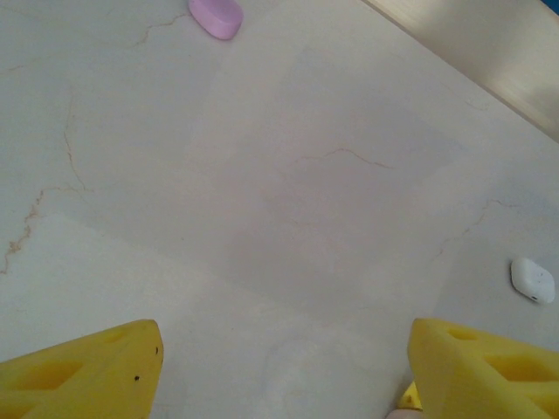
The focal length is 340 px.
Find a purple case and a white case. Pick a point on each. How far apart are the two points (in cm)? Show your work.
Purple case: at (217, 16), depth ≈ 33.3 cm
White case: at (533, 280), depth ≈ 39.6 cm
Difference across the image ≈ 44.9 cm
Depth difference = 39.6 − 33.3 = 6.3 cm
Distance = √(difference across the image² + depth difference²) = √(44.9² + 6.3²) = 45.3 cm
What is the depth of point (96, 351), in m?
0.07
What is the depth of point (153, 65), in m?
0.31
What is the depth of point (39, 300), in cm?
20.6
